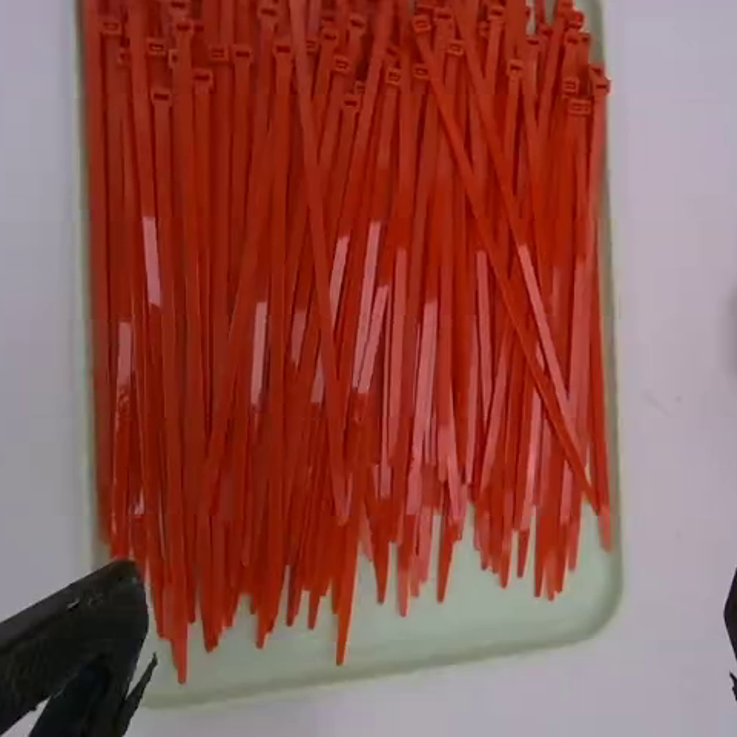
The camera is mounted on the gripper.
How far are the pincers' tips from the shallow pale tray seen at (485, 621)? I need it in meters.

The fingertips are 0.247 metres from the shallow pale tray.

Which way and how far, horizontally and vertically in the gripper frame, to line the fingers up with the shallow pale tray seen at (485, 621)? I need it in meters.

To line the gripper up with the shallow pale tray seen at (485, 621) in its own frame, it should move 0.027 metres to the right and 0.187 metres down.

